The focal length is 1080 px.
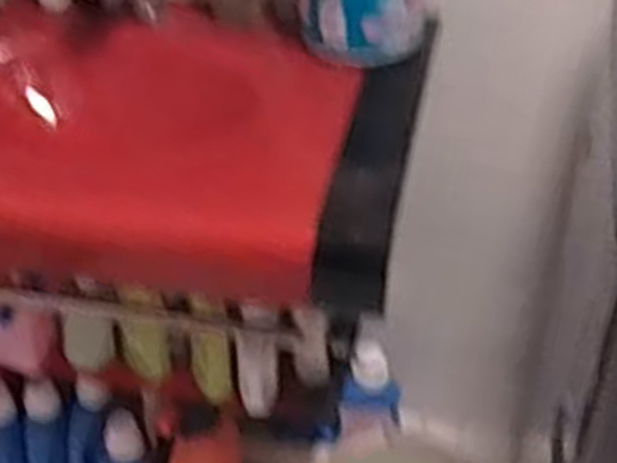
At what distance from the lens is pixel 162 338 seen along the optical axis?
4.495ft

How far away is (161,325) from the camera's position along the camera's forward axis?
1.364m

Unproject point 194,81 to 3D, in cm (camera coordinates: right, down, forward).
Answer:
(-14.2, -18.3, 131.6)

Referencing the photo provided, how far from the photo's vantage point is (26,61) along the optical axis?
1.339 metres

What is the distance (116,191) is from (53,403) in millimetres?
426

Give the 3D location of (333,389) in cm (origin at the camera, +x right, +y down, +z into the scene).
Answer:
(3.0, 21.9, 150.5)

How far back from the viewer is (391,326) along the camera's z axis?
1823 millimetres

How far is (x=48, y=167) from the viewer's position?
4.408 feet

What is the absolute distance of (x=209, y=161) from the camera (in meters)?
1.342

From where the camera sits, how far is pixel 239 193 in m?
1.350

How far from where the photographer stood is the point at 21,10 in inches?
56.14

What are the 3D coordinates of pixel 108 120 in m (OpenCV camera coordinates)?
(-0.252, -0.140, 1.334)

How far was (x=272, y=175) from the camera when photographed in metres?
1.338
